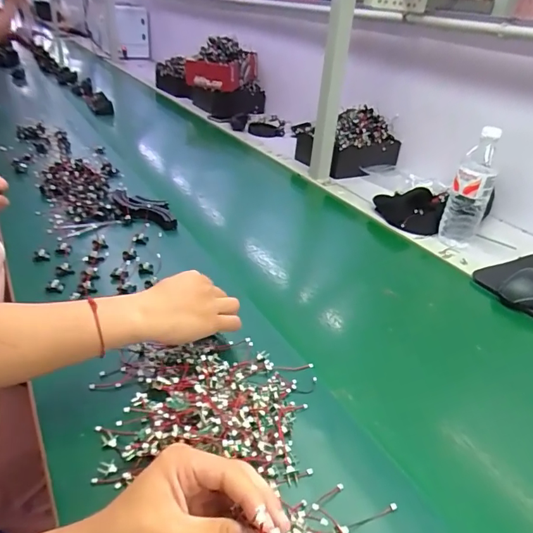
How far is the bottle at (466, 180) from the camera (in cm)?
84.0
